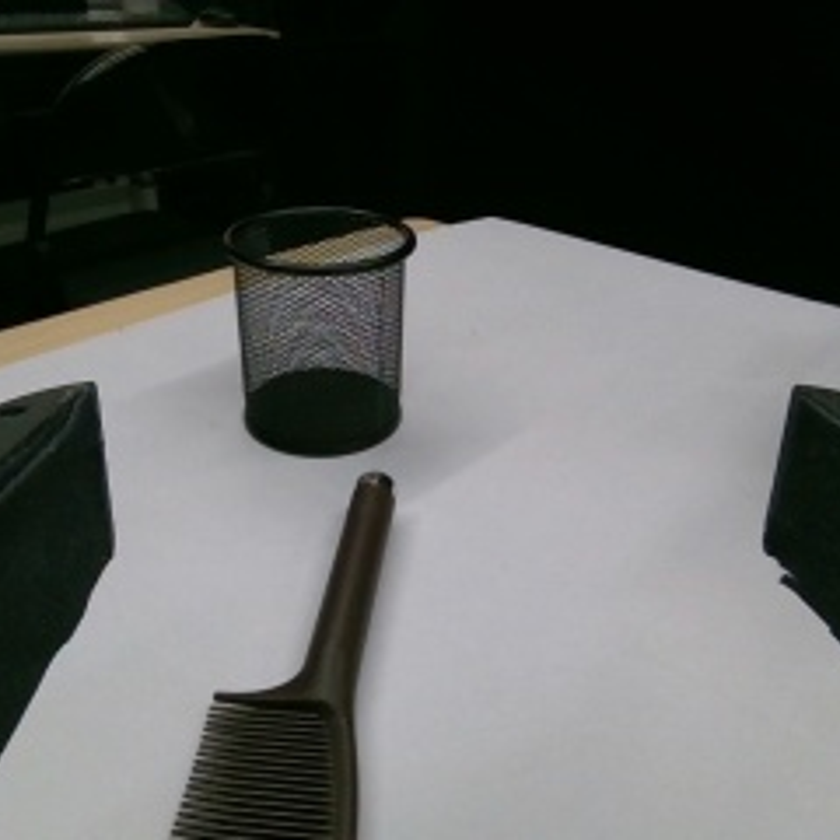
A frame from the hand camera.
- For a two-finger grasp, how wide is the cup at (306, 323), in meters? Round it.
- 0.08 m.
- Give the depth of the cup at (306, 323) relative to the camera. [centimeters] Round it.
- 34 cm.
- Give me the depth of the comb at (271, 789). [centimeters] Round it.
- 21 cm.
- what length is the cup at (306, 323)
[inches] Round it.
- 5 in.
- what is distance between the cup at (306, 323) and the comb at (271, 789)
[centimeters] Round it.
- 19 cm.
